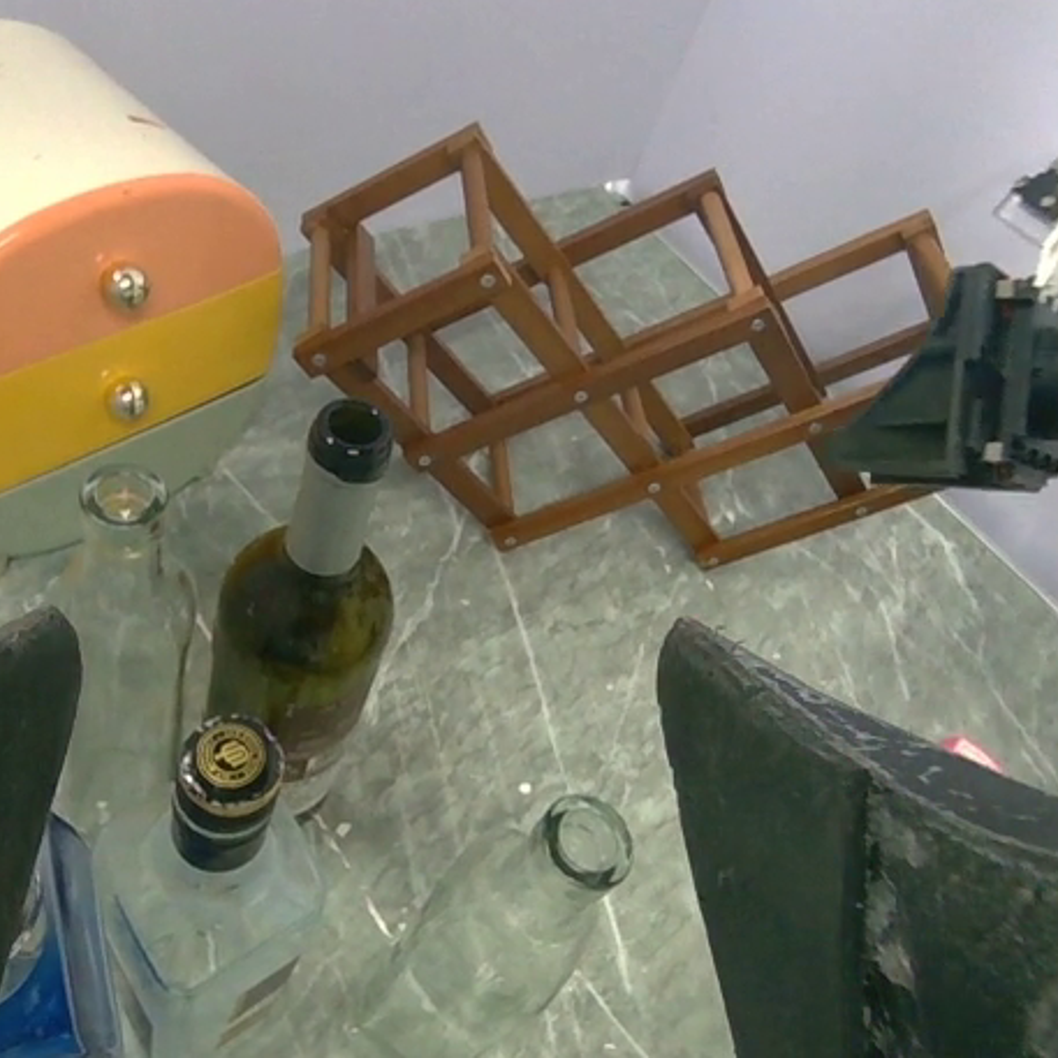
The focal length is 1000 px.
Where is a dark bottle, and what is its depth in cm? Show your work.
Position in the image: (309, 593)
Opposite edges: (227, 571), (390, 629)
Span in the image = sqrt((390 - 227)^2 + (629 - 571)^2) = 173 px
Real span ≈ 7.1 cm
Distance = focal length * real span / span in the image = 1000 * 7.1 / 173 = 41.0 cm
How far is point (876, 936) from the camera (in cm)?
7.9
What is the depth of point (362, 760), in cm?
57.9
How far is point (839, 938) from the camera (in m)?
0.09
